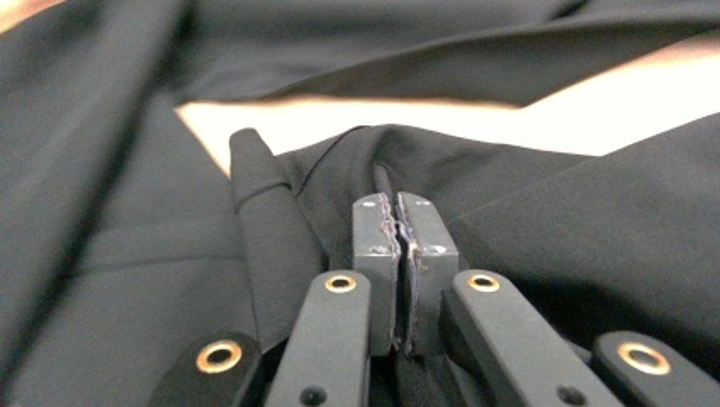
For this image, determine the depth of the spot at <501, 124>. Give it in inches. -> 6.4 inches
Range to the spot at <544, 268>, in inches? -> 3.9 inches
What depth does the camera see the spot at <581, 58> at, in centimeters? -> 15.7 centimeters
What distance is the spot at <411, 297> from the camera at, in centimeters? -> 7.8 centimeters
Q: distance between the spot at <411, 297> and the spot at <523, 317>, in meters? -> 0.024 meters
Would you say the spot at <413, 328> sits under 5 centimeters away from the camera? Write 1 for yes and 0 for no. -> 0
